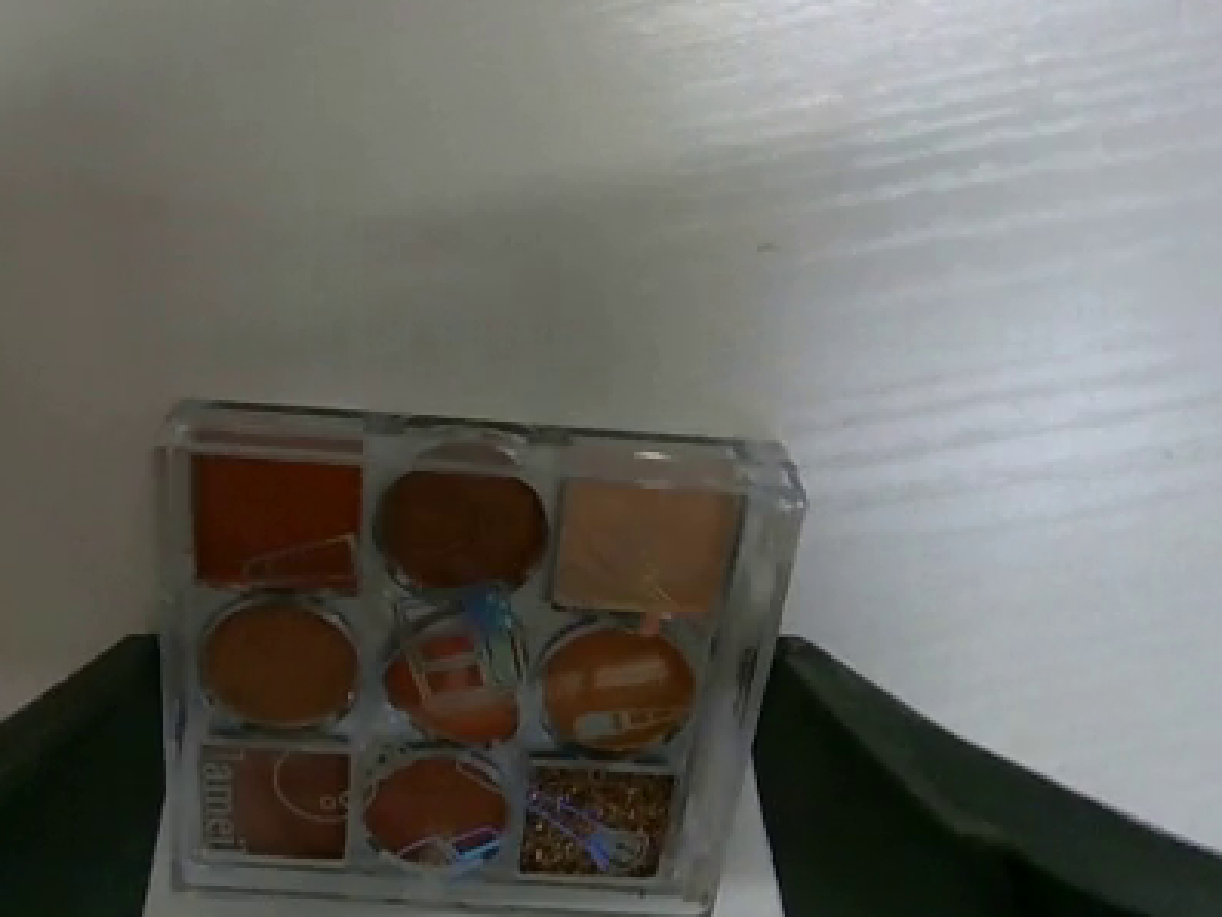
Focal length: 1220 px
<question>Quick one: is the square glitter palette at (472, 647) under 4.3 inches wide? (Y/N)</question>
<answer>Y</answer>
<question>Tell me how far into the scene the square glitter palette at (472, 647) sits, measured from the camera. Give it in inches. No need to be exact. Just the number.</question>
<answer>5</answer>
